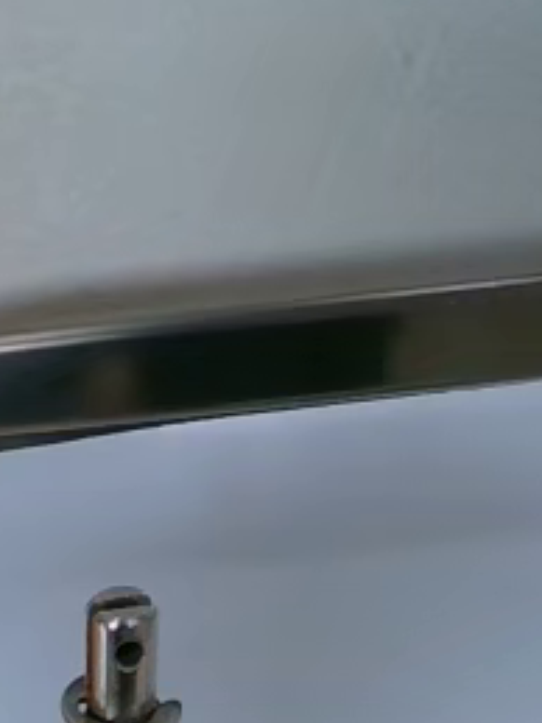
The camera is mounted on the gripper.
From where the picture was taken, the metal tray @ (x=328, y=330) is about 11.5 centimetres away.
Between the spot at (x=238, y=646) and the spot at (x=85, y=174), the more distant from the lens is the spot at (x=238, y=646).
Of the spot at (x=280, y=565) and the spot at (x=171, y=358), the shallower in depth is the spot at (x=171, y=358).
